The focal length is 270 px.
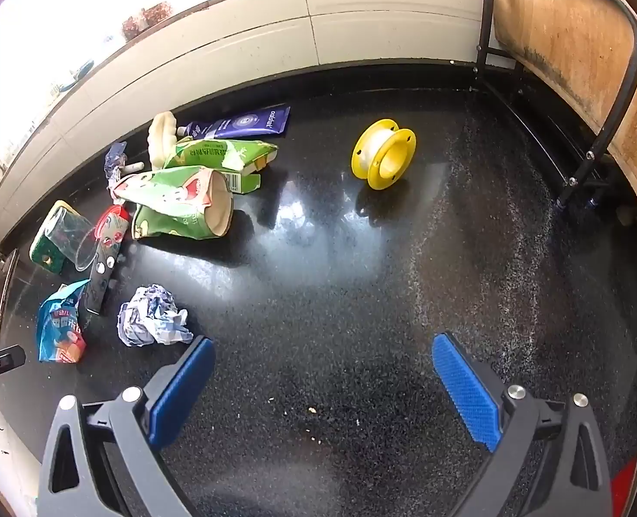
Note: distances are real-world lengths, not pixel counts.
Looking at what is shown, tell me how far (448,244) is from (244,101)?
0.866 ft

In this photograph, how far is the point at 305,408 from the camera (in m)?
0.135

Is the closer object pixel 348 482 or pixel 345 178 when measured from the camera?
pixel 348 482

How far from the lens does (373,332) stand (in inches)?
5.91

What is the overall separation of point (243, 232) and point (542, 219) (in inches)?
9.64

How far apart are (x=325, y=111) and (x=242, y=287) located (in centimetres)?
20.9

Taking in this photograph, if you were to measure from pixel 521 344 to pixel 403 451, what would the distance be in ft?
0.318

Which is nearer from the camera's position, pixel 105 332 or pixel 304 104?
pixel 105 332

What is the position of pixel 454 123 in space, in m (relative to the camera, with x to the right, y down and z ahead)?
(0.141, -0.143, 0.230)

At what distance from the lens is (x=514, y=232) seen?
16.3 cm

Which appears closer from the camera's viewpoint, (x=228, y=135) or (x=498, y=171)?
(x=498, y=171)

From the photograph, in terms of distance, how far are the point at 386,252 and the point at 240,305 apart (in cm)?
10.3

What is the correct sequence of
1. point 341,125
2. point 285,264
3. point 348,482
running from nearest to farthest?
point 348,482
point 285,264
point 341,125

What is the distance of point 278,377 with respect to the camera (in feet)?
0.477

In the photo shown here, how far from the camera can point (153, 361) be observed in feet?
0.535

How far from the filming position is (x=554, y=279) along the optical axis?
0.458 feet

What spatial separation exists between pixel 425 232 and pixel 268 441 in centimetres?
16.7

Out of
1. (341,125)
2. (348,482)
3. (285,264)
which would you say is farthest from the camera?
(341,125)

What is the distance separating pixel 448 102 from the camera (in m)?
0.248

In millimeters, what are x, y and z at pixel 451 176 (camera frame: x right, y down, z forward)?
(109, -68, 196)

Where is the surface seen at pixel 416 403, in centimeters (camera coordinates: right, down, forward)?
(5.4, 8.0, 12.6)

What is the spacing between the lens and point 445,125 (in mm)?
230

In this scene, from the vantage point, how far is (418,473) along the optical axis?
0.105 meters
